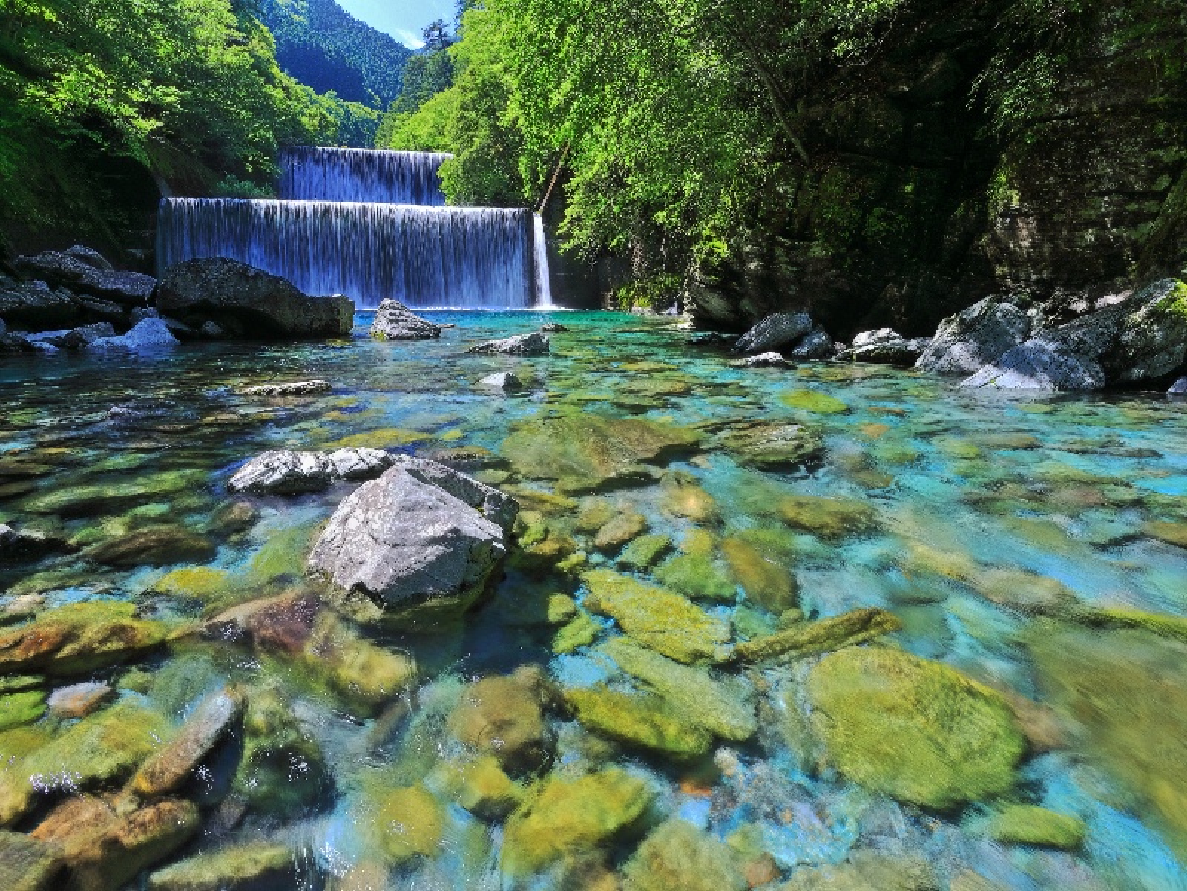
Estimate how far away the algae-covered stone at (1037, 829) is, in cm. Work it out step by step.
Edges: (990, 821), (1084, 831)
Physical size ≈ 22.8 cm
Size in pixels = √((1084 - 990)² + (831 - 821)²) = 95 px
Focal length ≈ 640 px
Distance = focal length × physical size / size in pixels = 640 × 22.8 / 95 = 153.6 cm
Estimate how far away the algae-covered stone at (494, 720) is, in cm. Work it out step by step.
Edges: (523, 667), (523, 775)
Physical size ≈ 31.8 cm
Size in pixels = 775 - 667 = 108 px
Distance = focal length × physical size / size in pixels = 640 × 31.8 / 108 = 188.4 cm
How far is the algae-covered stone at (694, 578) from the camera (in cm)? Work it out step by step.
Edges: (653, 572), (735, 582)
Physical size ≈ 35.0 cm
Size in pixels = √((735 - 653)² + (582 - 572)²) = 83 px
Distance = focal length × physical size / size in pixels = 640 × 35.0 / 83 = 269.9 cm
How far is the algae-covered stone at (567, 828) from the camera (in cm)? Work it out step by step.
Edges: (501, 852), (651, 787)
Physical size ≈ 39.7 cm
Size in pixels = √((651 - 501)² + (852 - 787)²) = 163 px
Distance = focal length × physical size / size in pixels = 640 × 39.7 / 163 = 155.9 cm
